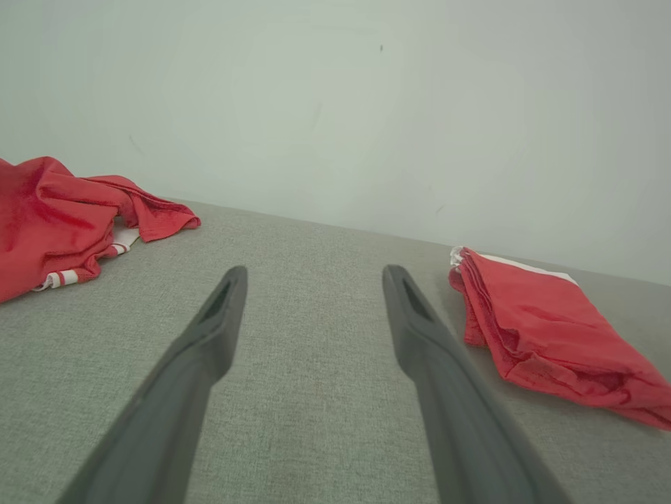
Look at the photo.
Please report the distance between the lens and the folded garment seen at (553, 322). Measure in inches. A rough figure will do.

roughly 11 inches

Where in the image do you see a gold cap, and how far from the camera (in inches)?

not in frame

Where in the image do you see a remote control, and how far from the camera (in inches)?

remote control not visible

